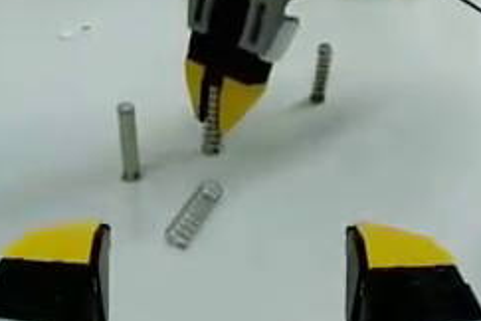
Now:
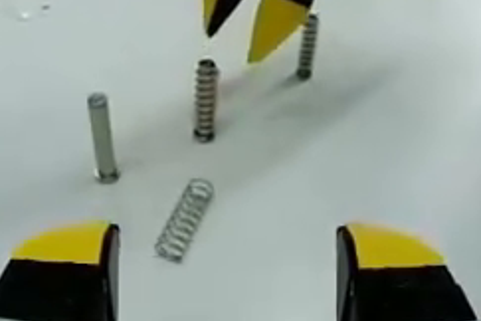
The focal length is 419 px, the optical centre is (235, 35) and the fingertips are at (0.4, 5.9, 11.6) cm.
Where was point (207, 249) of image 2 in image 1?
[216, 248]
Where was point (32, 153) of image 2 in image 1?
[65, 153]
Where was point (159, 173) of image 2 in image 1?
[176, 176]
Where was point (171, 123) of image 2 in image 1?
[189, 134]
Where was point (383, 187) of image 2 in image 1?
[388, 200]
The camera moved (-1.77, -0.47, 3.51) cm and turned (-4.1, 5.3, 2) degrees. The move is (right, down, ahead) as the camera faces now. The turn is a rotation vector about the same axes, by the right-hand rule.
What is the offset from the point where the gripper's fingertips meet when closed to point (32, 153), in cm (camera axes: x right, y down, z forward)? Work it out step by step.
Same point in image 1: (65, 153)
Lens distortion: large, but it has little effect on this depth
Without the rotation = (65, 153) rotated by (4.1, -5.3, -2) degrees = (26, 132)
Parallax in y = 132 - 153 = -21 px
Pixels from centre = 132 - 35 = 97 px
Depth = (focal length · move down - pixels from centre · move ahead) / parallax = (419 · (-0.47) - 97 · 3.51) / (-21) = (-196.93 - 340.47) / (-21) = -537.4 / (-21) = 25.6 cm
Right of the camera ≈ -13.9 cm
Down from the camera ≈ 8.1 cm
From the fingertips = (right, down, depth) - fingertips = (-13.9, 8.1, 25.6) - (0.4, 5.9, 11.6) = (-14.3, 2.2, 14.0) cm
Would closing now pinch that exact spot? no
